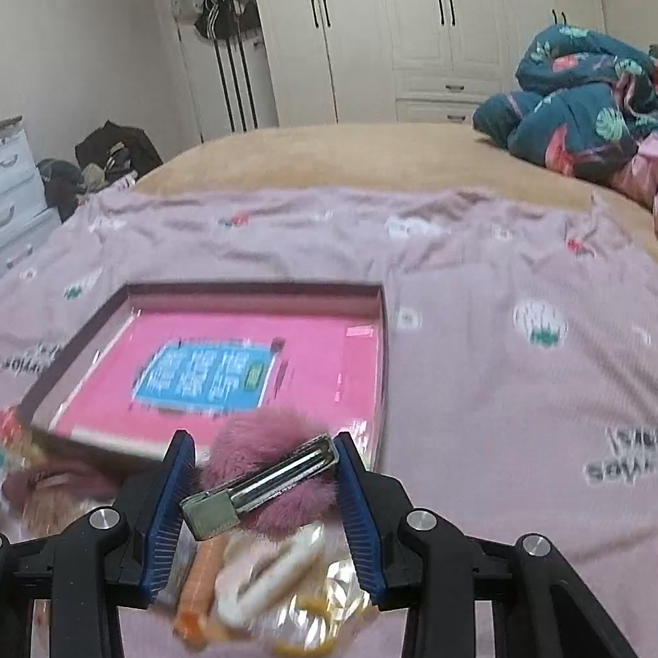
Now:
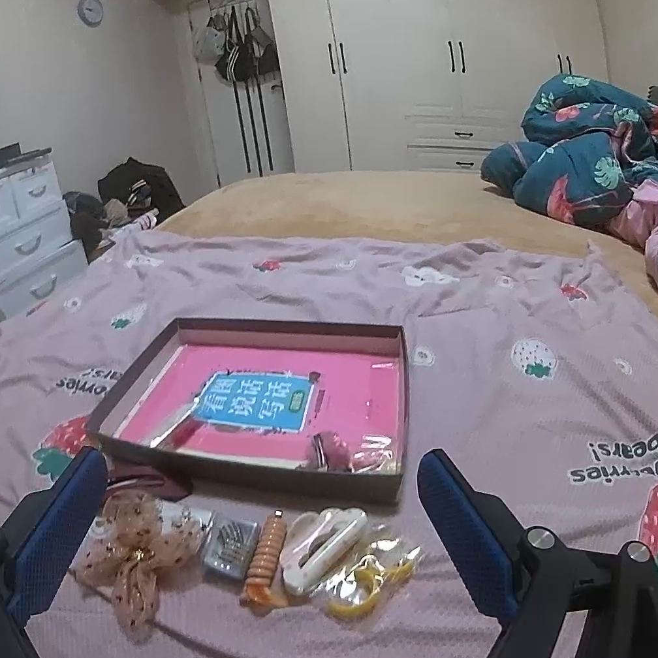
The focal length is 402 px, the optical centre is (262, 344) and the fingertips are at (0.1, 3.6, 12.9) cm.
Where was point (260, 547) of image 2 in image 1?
[195, 568]
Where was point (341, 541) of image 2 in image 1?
[292, 564]
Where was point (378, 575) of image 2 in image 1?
[337, 608]
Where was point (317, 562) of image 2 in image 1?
[261, 590]
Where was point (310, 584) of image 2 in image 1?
[252, 617]
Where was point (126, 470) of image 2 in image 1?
[56, 466]
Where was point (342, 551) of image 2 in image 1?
[293, 578]
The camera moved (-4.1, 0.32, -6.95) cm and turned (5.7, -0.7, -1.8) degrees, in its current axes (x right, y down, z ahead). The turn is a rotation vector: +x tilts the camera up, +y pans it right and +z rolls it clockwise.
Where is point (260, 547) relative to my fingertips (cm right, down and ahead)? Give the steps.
Same point in image 1: (195, 568)
Lens distortion: too large to triangulate
Depth by eye ≈ 26.9 cm
Right of the camera ≈ -0.1 cm
Down from the camera ≈ 15.0 cm
From the fingertips = (right, down, depth) - fingertips = (-0.1, 15.0, 26.9) - (0.1, 3.6, 12.9) = (-0.2, 11.4, 14.0) cm
Between the fingers? no
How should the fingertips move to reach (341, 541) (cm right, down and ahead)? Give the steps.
Same point in image 1: (292, 564)
Lens distortion: noticeable, but triangulation still works here
Without the rotation = (292, 564) rotated by (-5.7, 0.7, 1.8) degrees = (291, 620)
Disparity in y = 620 - 541 = 79 px
Pixels from centre = 620 - 344 = 276 px
Depth = (focal length · move down - pixels from centre · move ahead) / disparity = (402 · 0.32 - 276 · (-6.95)) / 79 = (128.64 - (-1918.2)) / 79 = 2046.84 / 79 = 25.9 cm
Right of the camera ≈ 5.7 cm
Down from the camera ≈ 14.1 cm
From the fingertips = (right, down, depth) - fingertips = (5.7, 14.1, 25.9) - (0.1, 3.6, 12.9) = (5.6, 10.5, 13.0) cm
Between the fingers? no
